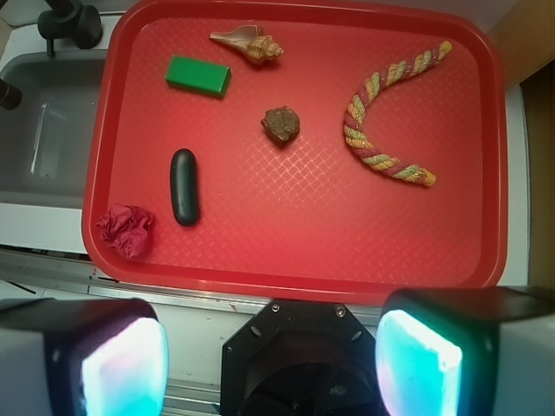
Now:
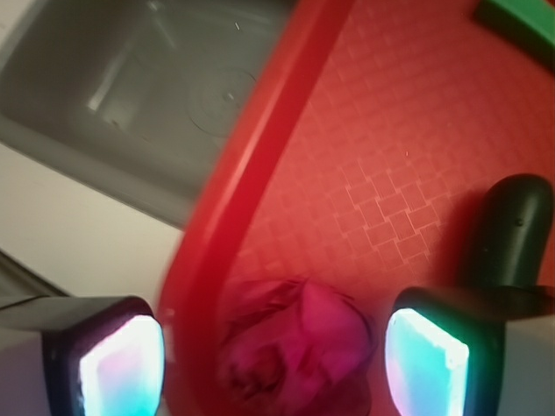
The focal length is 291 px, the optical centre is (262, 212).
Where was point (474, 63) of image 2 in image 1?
[173, 107]
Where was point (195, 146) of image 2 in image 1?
[80, 175]
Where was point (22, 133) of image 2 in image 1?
[6, 194]
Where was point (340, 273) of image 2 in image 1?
[142, 202]
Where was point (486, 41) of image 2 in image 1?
[177, 95]
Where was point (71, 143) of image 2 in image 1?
[30, 191]
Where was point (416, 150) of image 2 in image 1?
[157, 150]
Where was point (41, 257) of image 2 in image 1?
[33, 241]
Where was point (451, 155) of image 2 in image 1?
[170, 147]
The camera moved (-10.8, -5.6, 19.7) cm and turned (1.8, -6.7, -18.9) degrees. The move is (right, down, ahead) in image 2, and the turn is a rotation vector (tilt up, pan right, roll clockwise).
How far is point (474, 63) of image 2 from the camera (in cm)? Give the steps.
In image 1: (173, 107)
Lens distortion: too large to triangulate
Depth ≈ 11.3 cm
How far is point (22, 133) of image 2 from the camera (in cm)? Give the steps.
In image 1: (6, 194)
Lens distortion: too large to triangulate
Depth ≈ 14.1 cm
